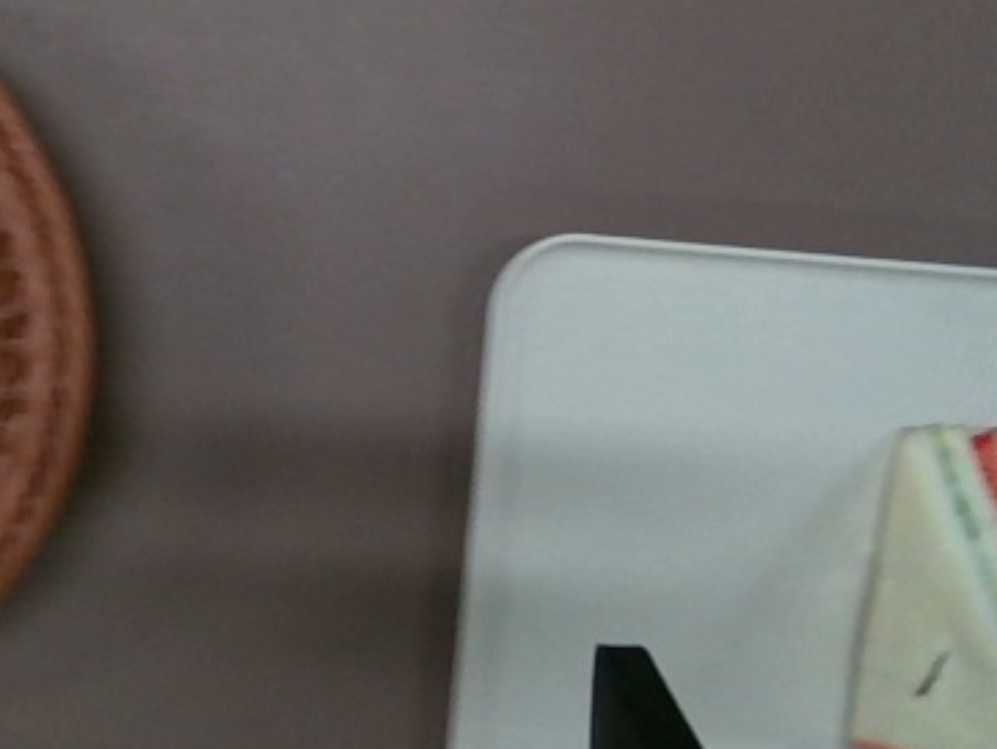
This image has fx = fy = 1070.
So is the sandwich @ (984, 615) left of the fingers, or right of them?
Right

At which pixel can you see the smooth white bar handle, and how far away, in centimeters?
I can't tell, because I don't see any smooth white bar handle.

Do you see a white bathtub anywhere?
Nope

